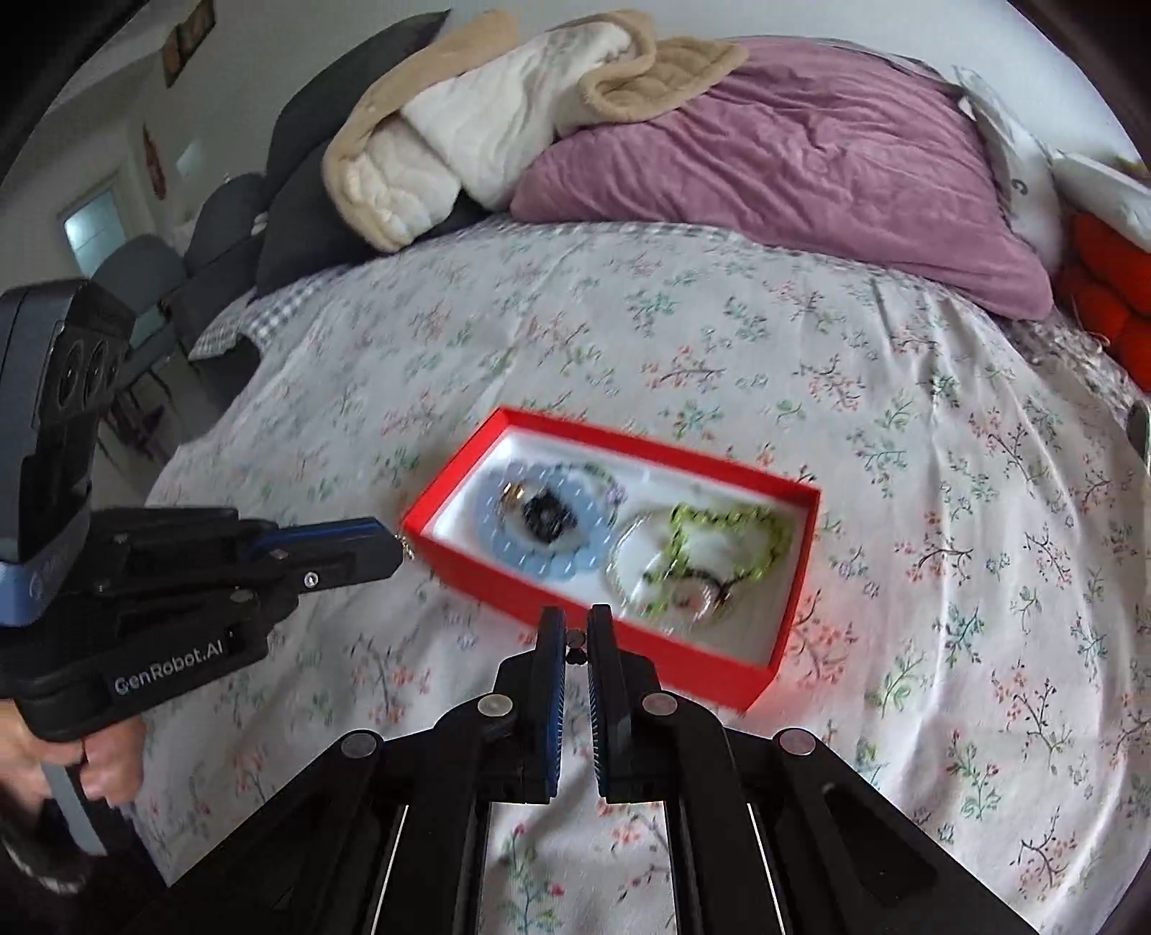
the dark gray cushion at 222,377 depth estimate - 788mm.
